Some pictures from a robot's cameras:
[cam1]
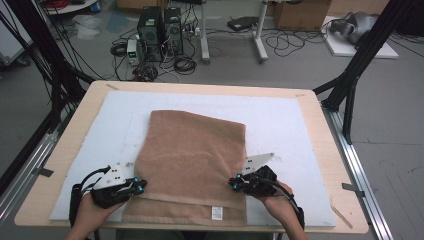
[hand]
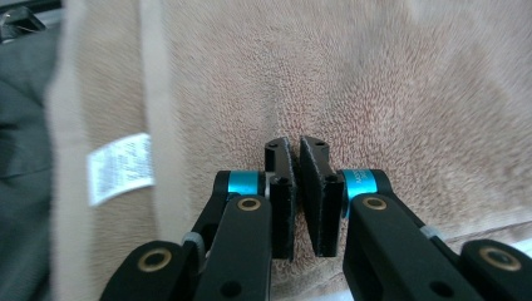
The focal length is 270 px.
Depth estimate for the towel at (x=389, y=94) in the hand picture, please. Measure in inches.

6.5

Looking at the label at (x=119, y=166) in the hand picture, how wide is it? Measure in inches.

1.4

